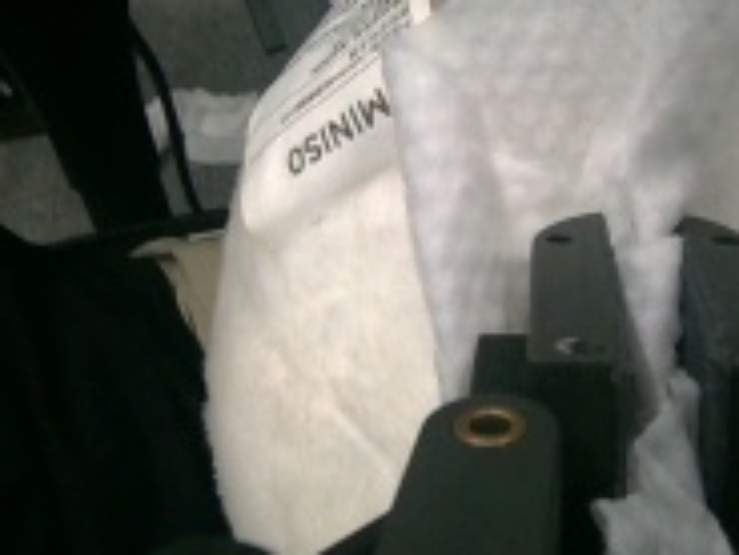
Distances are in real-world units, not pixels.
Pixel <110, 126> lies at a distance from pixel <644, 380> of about 58.0 cm.
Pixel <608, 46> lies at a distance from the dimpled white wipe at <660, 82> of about 1.1 cm.
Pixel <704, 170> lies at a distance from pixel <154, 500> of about 34.4 cm.
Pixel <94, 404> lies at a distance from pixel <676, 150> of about 36.1 cm.
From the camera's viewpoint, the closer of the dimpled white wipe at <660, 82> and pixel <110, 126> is the dimpled white wipe at <660, 82>.
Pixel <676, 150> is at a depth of 11.9 cm.
